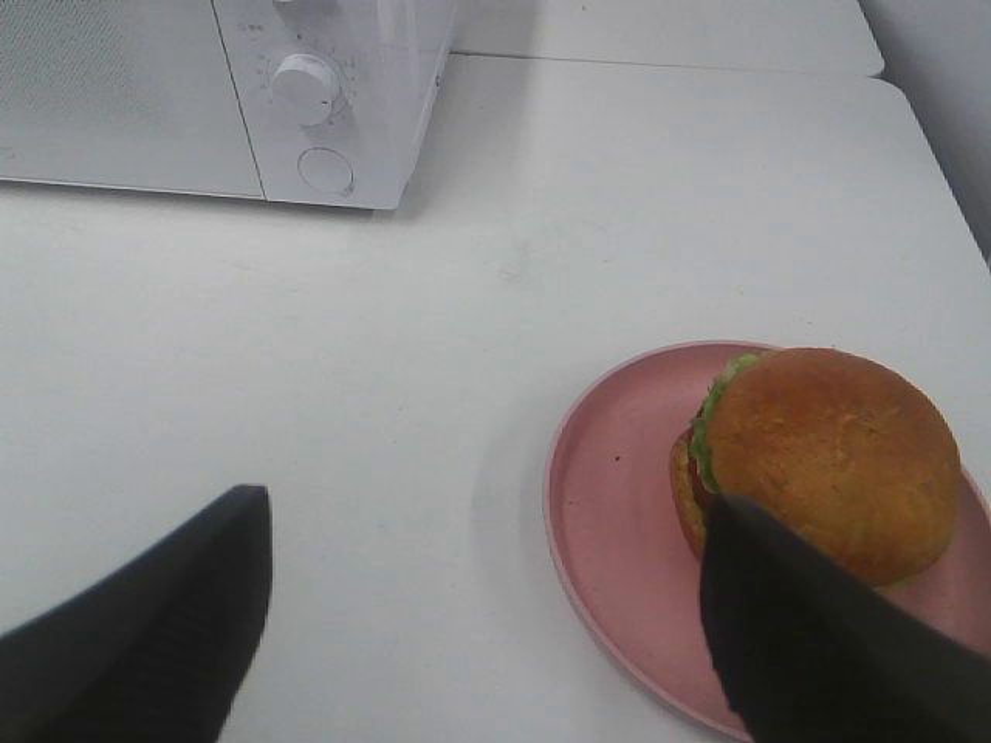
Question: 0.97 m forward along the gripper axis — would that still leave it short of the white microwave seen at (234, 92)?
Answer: No

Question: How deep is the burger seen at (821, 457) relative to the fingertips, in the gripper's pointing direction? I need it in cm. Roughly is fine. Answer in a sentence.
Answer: Only counting the approach direction, the burger seen at (821, 457) is forward of the fingertip plane by 15 cm.

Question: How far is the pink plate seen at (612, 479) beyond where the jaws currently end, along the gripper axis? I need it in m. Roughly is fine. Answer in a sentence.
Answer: Along the tool axis, the pink plate seen at (612, 479) sits beyond the tool tip by 0.24 m.

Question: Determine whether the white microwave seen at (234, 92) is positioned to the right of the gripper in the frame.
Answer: No

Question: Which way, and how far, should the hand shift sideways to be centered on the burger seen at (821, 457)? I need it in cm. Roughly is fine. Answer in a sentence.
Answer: The arm's lateral step to align the jaws with the burger seen at (821, 457) is 12 cm right.

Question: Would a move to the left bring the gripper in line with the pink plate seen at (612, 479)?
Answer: No

